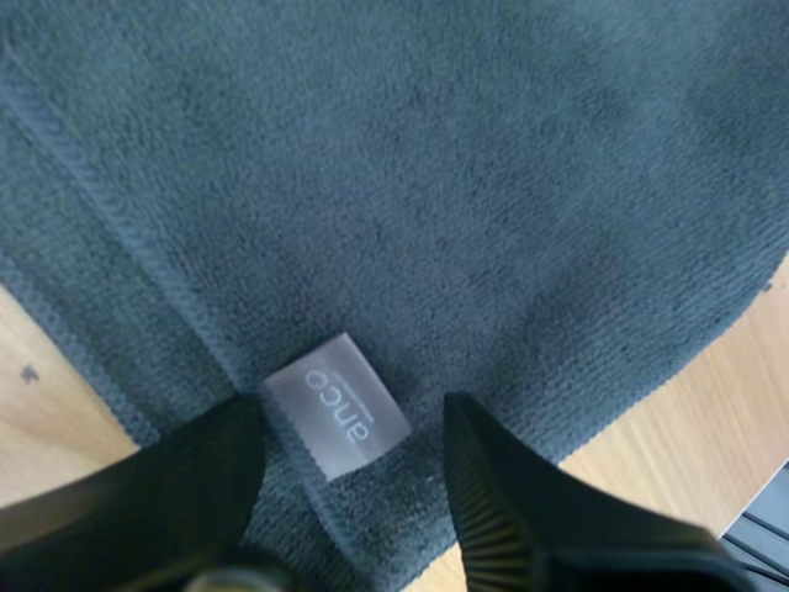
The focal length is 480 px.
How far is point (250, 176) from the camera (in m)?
0.096
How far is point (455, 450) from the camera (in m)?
0.092
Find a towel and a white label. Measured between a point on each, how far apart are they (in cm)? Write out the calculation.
Towel: pixel (493, 186), depth ≈ 11.5 cm
White label: pixel (338, 405), depth ≈ 10.1 cm
Difference across the image ≈ 6.1 cm
Depth difference = 11.5 - 10.1 = 1.4 cm
Total distance = √(difference across the image² + depth difference²) = √(6.1² + 1.4²) = 6.3 cm
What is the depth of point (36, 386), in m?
0.101
